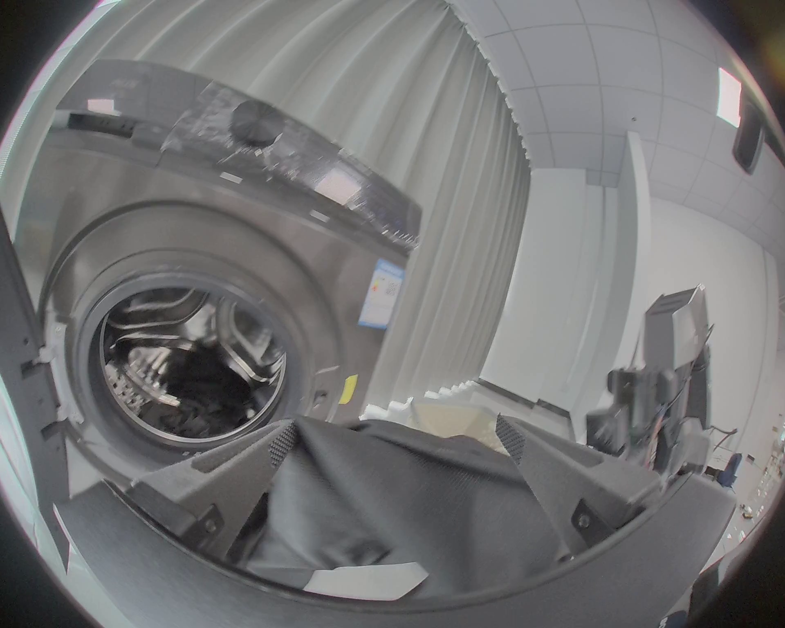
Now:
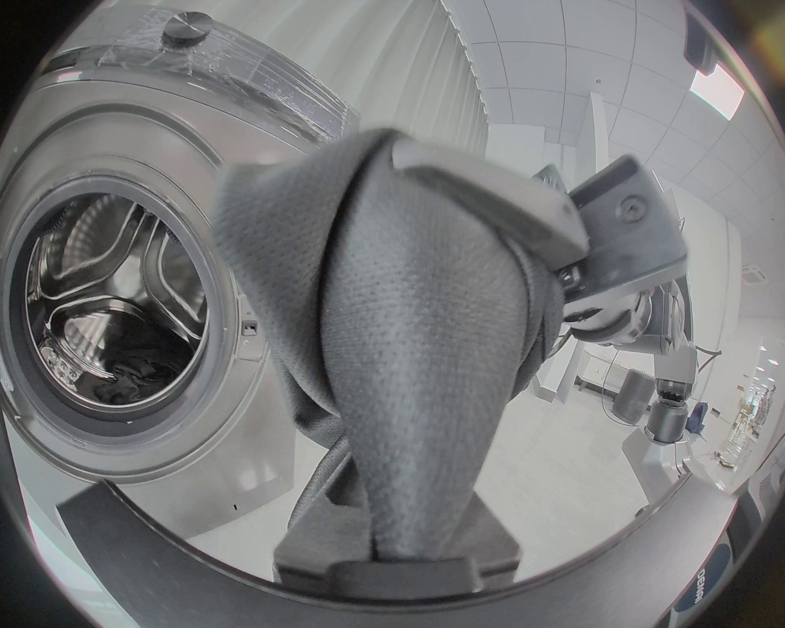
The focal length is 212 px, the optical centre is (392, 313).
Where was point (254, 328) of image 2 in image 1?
[324, 396]
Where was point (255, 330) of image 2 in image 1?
[324, 398]
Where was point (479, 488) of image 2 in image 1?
hidden
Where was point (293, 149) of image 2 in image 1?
[367, 252]
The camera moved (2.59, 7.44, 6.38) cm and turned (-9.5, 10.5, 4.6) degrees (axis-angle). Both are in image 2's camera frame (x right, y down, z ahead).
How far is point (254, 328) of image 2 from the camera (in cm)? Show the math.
Match in image 1: (324, 396)
Lens distortion: too large to triangulate
Depth by eye ≈ 26.3 cm
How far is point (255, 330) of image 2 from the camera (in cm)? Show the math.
Match in image 1: (324, 398)
Lens distortion: too large to triangulate
Depth by eye ≈ 26.4 cm
